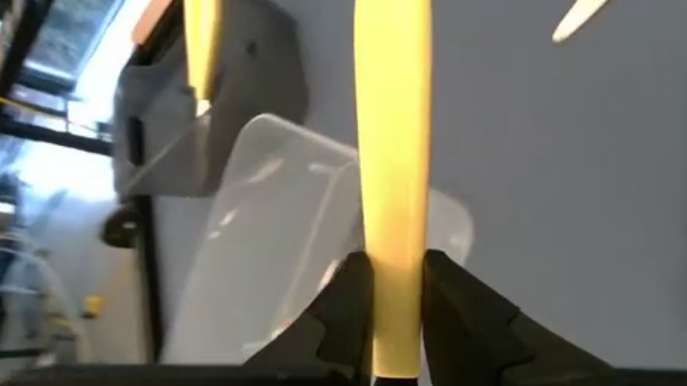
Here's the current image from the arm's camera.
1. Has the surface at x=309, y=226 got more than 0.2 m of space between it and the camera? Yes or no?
yes
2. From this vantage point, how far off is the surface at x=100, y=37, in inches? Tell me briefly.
In this image, the depth of the surface at x=100, y=37 is roughly 133.2 in.
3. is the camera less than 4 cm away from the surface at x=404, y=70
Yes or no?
no
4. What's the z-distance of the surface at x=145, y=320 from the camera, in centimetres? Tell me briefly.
From where the picture was taken, the surface at x=145, y=320 is about 48.1 cm away.
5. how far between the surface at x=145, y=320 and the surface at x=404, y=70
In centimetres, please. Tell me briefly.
A string stretched from the surface at x=145, y=320 to the surface at x=404, y=70 would measure 46.4 cm.
